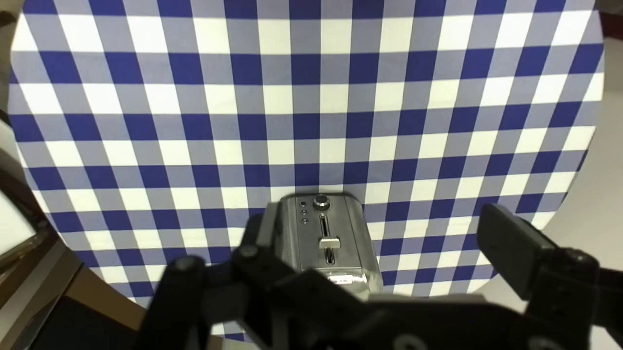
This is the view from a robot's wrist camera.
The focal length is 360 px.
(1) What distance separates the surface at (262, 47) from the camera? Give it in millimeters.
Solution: Roughly 474mm
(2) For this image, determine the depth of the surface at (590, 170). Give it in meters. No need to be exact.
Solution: Roughly 0.77m
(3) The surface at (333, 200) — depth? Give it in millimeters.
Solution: Roughly 571mm
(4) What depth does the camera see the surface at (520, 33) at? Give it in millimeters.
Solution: Roughly 487mm
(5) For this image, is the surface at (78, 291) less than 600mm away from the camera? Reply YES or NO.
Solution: NO
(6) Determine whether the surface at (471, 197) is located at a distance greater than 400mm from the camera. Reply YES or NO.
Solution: YES
